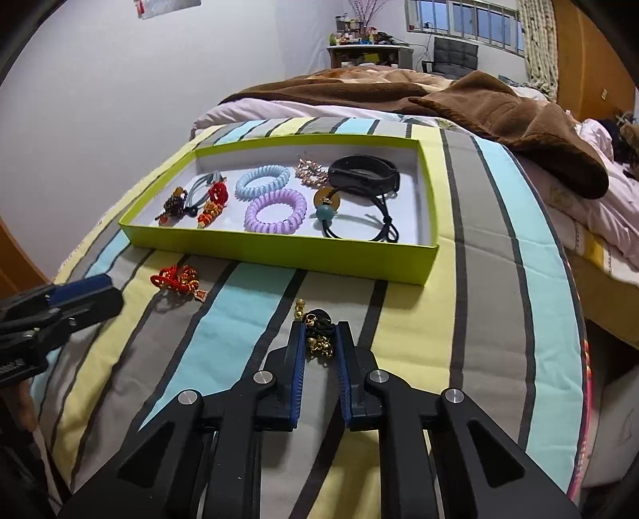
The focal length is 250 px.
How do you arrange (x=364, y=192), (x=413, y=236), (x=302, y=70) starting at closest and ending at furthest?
(x=413, y=236)
(x=364, y=192)
(x=302, y=70)

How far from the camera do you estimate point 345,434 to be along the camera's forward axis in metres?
0.094

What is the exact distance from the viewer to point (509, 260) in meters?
0.139

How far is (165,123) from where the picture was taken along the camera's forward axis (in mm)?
972

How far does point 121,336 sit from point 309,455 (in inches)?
6.31

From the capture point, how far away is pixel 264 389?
72 mm

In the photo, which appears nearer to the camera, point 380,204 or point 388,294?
point 388,294

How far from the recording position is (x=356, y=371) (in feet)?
0.272

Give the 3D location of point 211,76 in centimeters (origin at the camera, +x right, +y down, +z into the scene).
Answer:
(-63.9, -114.9, 102.8)

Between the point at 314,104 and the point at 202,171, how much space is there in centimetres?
45.5

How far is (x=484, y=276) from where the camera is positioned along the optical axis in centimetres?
13.6

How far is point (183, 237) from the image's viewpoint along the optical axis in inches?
6.46

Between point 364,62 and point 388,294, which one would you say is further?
point 364,62

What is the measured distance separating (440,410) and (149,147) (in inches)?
57.75

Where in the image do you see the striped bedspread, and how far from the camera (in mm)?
(459, 319), 122 mm

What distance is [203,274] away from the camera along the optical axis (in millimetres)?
168

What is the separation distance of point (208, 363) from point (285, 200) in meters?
0.142

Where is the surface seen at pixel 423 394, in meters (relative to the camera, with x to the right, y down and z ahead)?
(0.036, 0.043, 0.070)
